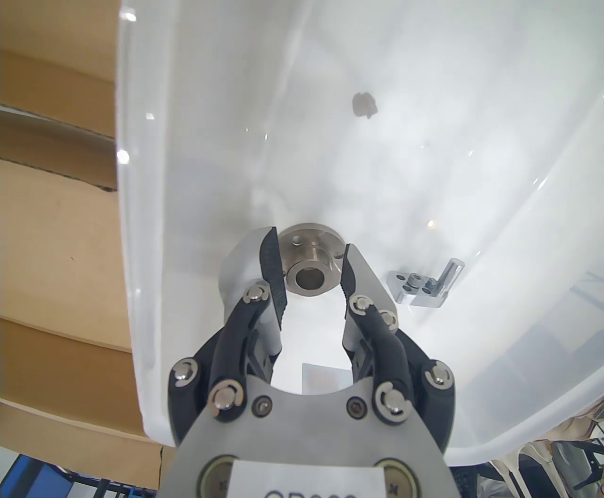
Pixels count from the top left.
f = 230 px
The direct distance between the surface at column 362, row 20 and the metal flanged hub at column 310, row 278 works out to 13.4 cm.
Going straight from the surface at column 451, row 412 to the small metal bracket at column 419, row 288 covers 11.7 cm.
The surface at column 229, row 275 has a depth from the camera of 10.9 cm.
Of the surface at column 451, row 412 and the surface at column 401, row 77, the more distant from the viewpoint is the surface at column 401, row 77.
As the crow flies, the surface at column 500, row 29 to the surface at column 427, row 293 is 15.9 cm.
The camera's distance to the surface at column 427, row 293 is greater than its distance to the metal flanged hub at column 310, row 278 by 2.4 cm.
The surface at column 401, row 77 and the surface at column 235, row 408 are 15.3 cm apart.
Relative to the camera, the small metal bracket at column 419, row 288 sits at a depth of 16.8 cm.
